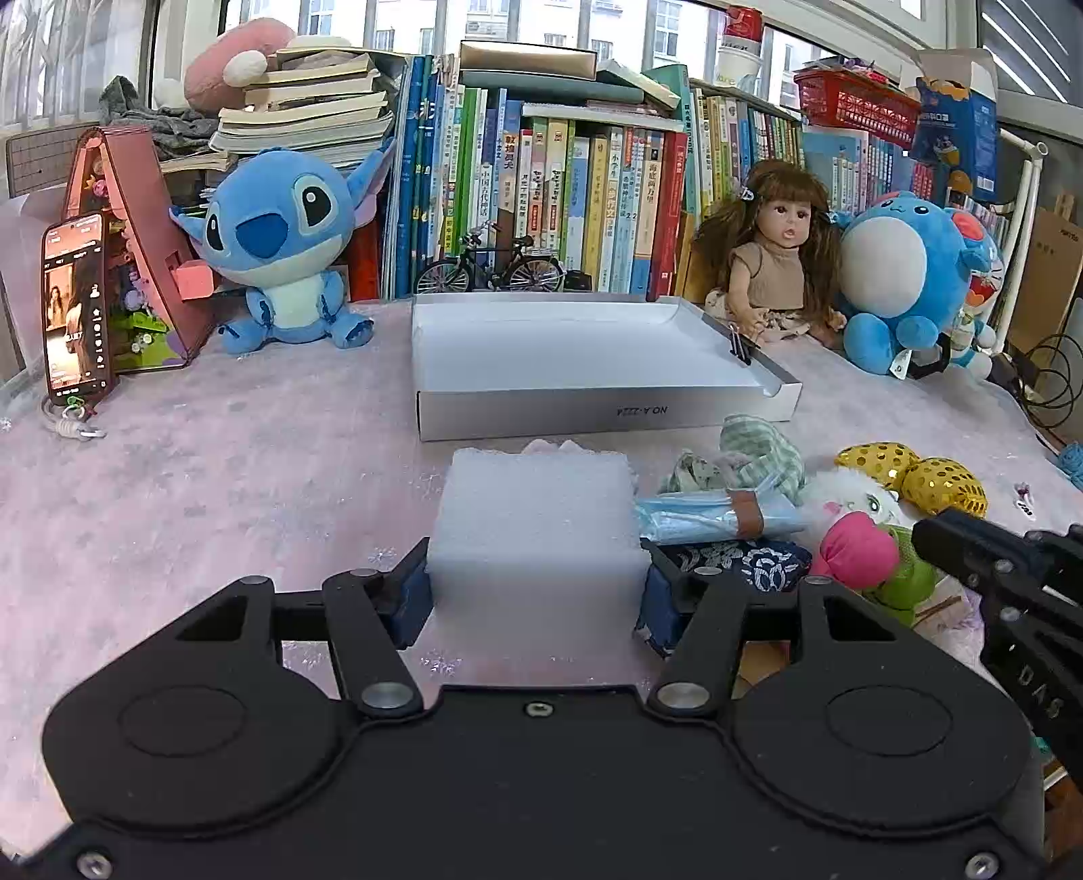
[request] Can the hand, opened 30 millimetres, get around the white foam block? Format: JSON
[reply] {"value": false}
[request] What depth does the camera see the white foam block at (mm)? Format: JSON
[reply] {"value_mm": 116}
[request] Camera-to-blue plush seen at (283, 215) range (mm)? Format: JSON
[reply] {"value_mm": 352}
